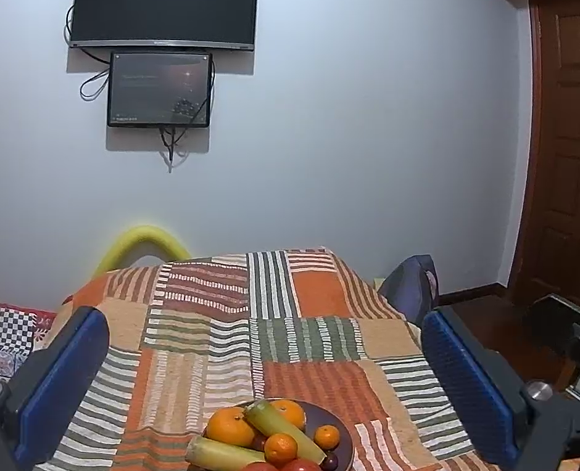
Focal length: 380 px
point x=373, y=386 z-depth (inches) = 23
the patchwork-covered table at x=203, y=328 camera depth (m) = 0.69
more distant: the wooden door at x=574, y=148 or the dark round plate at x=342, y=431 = wooden door
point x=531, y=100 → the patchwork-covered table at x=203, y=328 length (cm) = 223
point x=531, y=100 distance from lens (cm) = 186
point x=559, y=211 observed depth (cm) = 176
